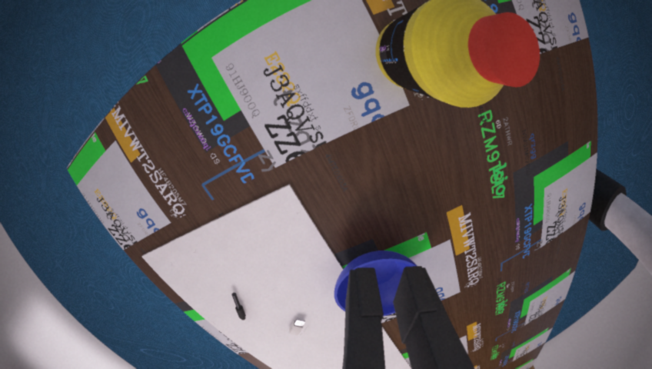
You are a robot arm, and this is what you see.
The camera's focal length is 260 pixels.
Looking through the camera, the bowl near (384, 274) is about 28 centimetres away.
The vector from the bottle near (457, 51) to the bowl near (384, 274) has a length of 25 centimetres.
The image puts the plug near (238, 307) at a depth of 30 centimetres.
Point (576, 129) is at a depth of 21 centimetres.
From the lens, point (290, 164) is about 23 centimetres away.
Between point (292, 221) and the bottle near (457, 51), the one lying at greater depth is point (292, 221).
From where the picture was taken, point (260, 53) is about 19 centimetres away.
